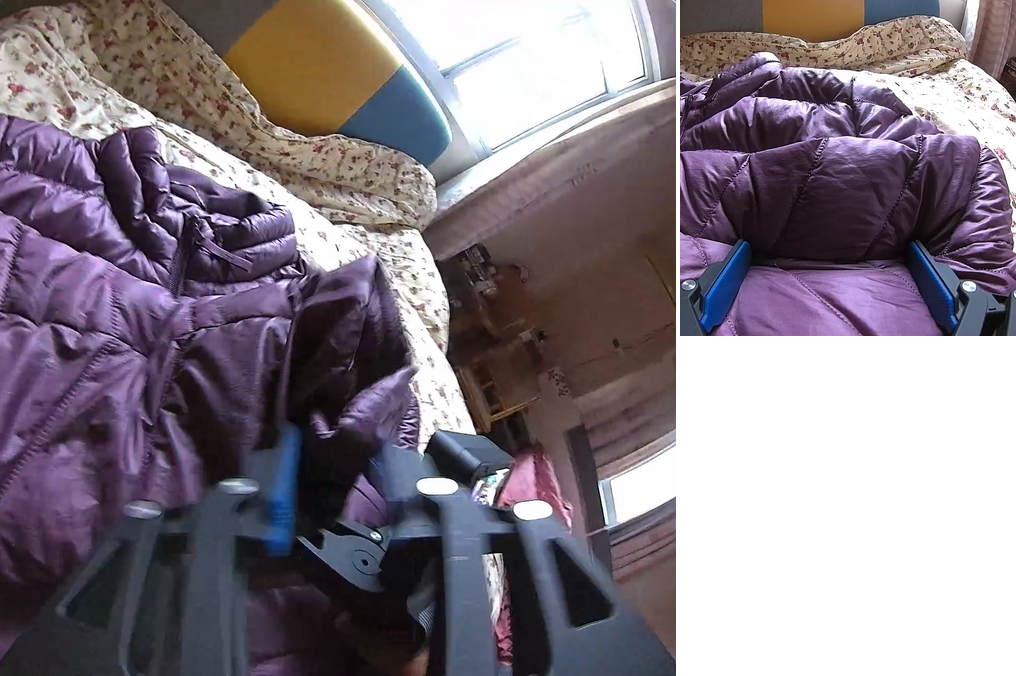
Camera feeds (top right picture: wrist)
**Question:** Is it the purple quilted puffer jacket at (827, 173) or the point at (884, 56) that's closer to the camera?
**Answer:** purple quilted puffer jacket at (827, 173)

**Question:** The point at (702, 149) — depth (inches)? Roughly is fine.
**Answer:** 5

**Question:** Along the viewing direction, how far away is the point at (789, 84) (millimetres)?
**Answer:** 160

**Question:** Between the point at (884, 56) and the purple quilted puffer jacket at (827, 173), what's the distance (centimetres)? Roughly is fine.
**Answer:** 79

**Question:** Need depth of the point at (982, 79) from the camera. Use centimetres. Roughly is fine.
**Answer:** 58

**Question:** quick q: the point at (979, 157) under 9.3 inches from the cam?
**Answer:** Yes.

